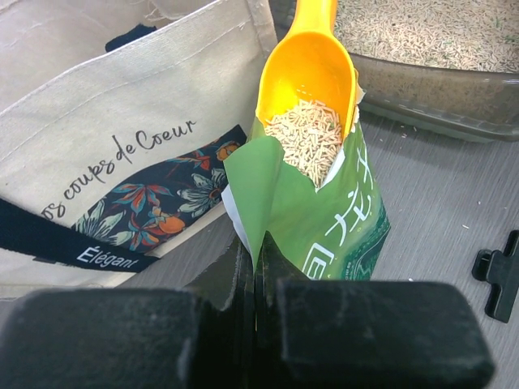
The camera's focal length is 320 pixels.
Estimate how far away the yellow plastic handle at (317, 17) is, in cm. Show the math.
Real size ≈ 2.3 cm
Edges: (294, 17), (334, 17)
Size in pixels = 334 − 294 = 40 px
Depth = focal length × real size / size in pixels = 320 × 2.3 / 40 = 18.4 cm
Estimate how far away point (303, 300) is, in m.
0.033
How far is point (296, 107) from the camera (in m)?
0.202
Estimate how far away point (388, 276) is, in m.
0.367
